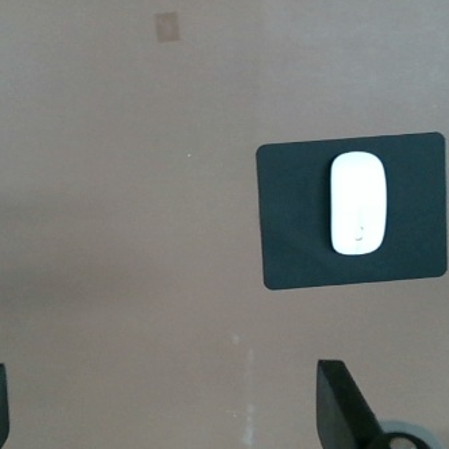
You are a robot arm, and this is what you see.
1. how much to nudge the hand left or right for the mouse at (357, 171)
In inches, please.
Should be 7.1 inches to the right.
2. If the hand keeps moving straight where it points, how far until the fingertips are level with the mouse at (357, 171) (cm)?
Estimated 40.3 centimetres.
